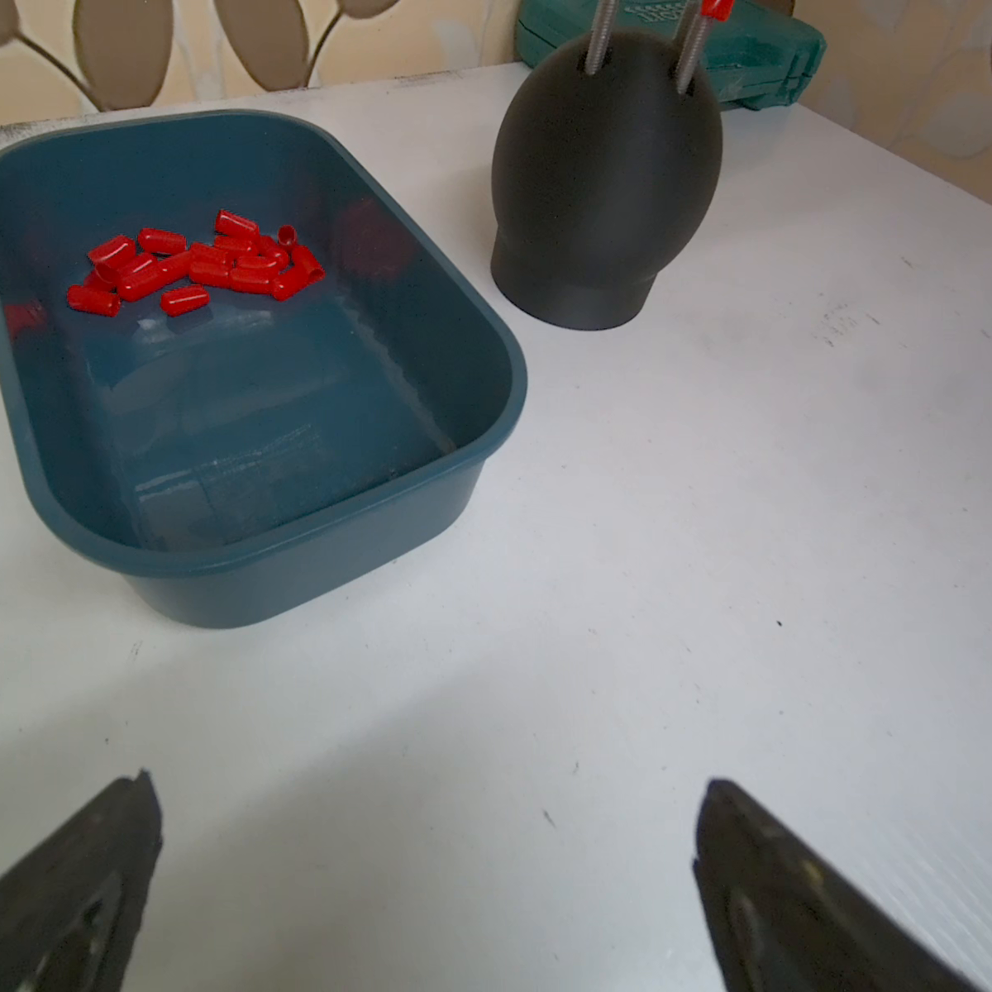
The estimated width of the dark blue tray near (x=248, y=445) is 16.4cm.
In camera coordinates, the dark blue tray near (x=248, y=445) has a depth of 24.9cm.
